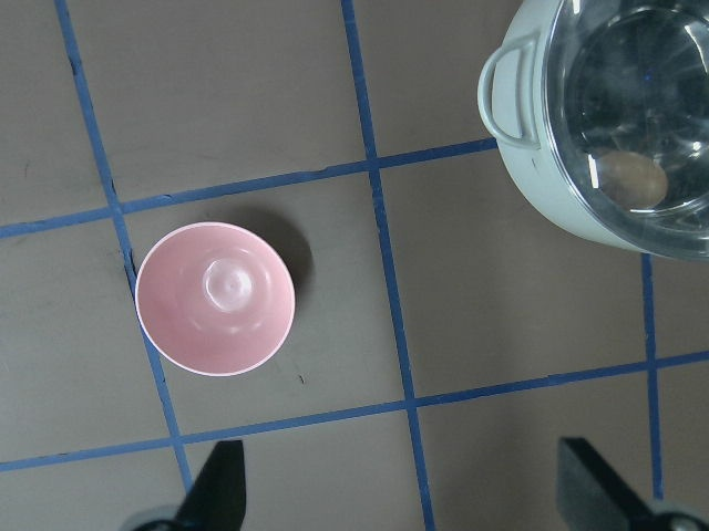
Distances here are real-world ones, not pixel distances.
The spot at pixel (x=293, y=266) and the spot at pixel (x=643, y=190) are 0.304 m apart.
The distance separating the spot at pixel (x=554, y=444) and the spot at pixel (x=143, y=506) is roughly 0.429 m.
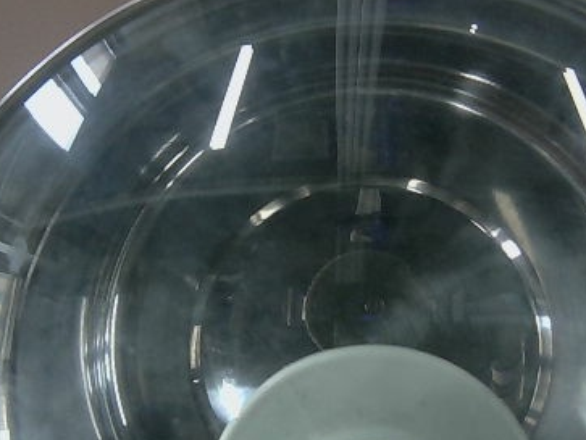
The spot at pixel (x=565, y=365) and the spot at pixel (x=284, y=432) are 0.137 m apart.
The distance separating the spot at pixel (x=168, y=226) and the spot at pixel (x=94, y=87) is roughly 0.066 m.
